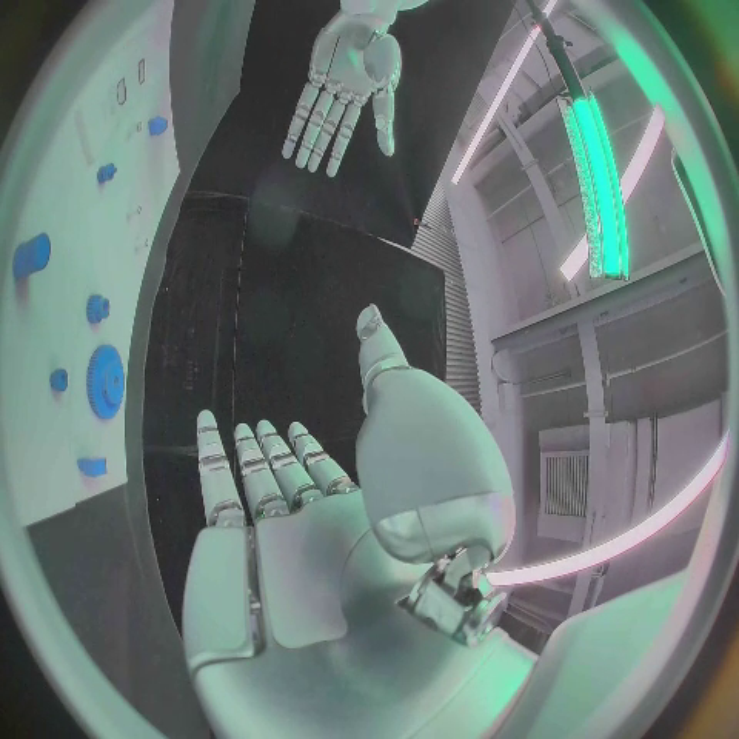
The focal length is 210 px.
Give me the range from the camera to pixel [530, 224]. I need it in metres. A rough figure will do.

1.9

depth from camera for pixel [531, 213]
I need it in metres. A rough figure will do.

1.8

Find the distance between pixel [511, 225] and the camera. I need it in metres. A rough figure will do.

2.0

How distant is pixel [530, 224] from pixel [531, 213] in metres? A rough figure will do.

0.1

